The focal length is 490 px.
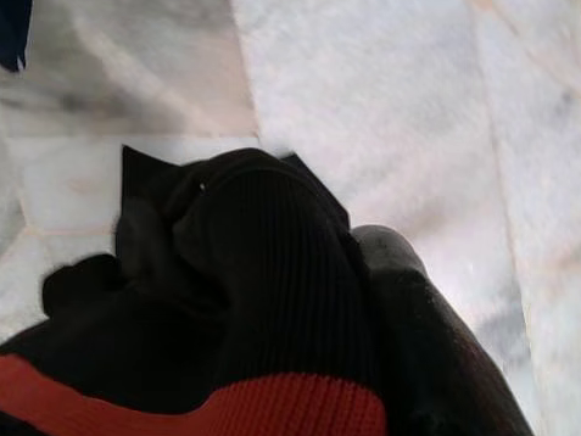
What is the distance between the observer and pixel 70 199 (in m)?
0.60

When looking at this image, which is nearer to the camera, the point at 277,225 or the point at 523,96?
the point at 277,225

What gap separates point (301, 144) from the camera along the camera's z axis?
2.157 ft

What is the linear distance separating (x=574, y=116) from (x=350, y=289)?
80.2cm

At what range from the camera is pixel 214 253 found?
7.8cm

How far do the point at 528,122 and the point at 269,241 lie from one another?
752 millimetres

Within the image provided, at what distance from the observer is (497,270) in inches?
28.24

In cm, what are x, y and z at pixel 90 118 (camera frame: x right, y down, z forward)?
(-25.0, -12.4, 60.8)

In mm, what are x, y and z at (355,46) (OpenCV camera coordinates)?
(85, -228, 674)

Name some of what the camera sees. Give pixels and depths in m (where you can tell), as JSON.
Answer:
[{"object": "marble floor", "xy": [356, 78], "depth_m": 0.673}, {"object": "red band", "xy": [199, 429]}]

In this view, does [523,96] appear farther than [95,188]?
Yes

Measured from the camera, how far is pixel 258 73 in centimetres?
64.7

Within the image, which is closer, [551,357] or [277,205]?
[277,205]

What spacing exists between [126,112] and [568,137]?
618 millimetres

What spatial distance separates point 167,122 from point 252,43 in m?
0.15

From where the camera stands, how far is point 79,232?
605 mm

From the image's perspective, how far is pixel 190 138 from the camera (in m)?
0.63

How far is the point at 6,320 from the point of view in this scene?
58.8 cm
